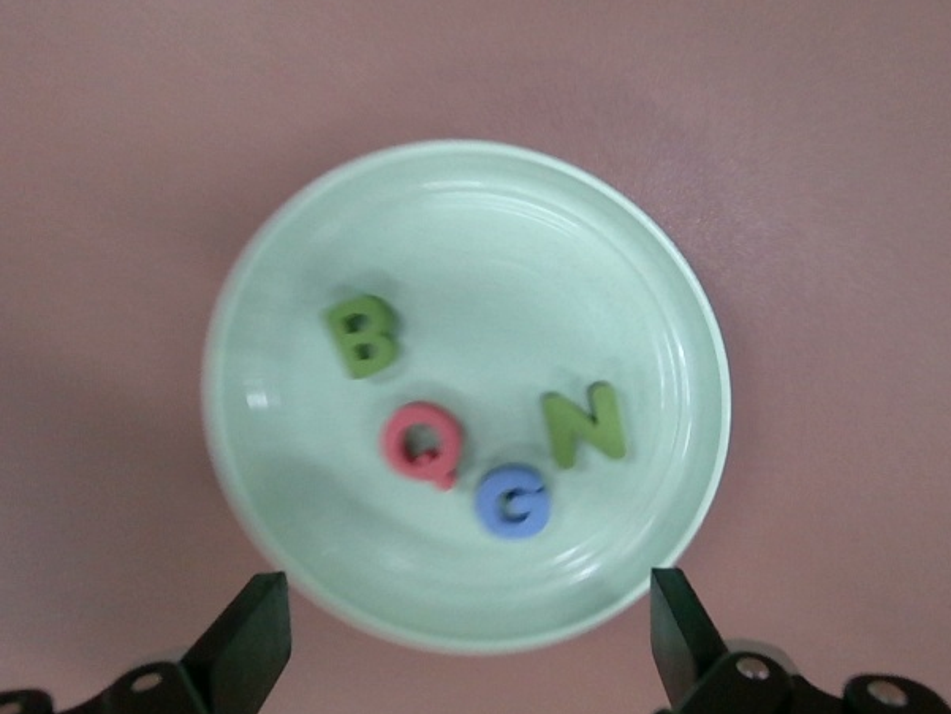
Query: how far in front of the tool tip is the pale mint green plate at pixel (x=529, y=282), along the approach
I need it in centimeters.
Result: Approximately 8.5 cm.
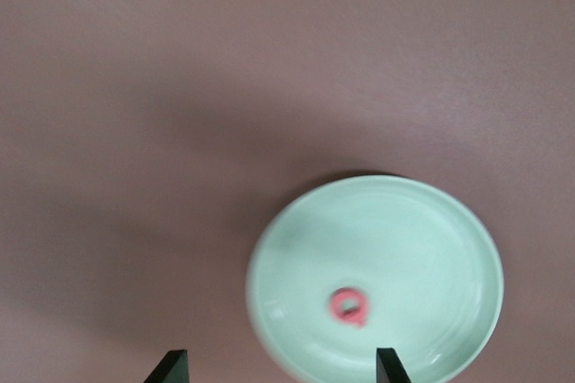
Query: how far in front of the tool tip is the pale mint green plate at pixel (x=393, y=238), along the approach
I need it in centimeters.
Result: Approximately 13.9 cm.
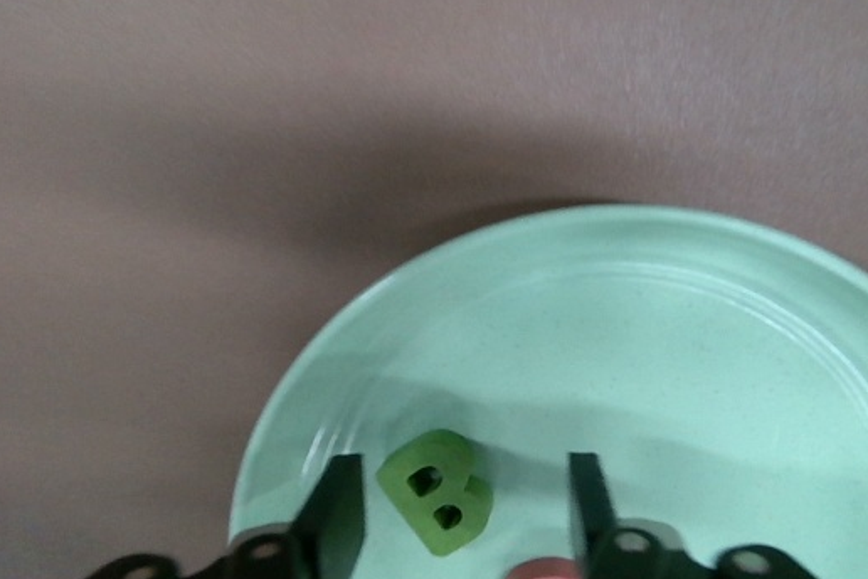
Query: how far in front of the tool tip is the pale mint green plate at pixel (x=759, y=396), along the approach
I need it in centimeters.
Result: Approximately 1.0 cm.
